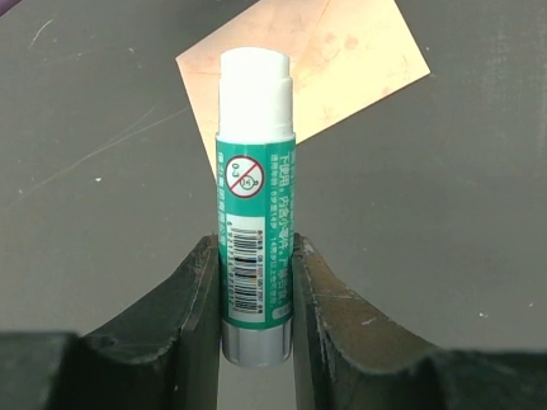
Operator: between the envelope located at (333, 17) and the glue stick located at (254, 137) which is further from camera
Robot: Probably the envelope.
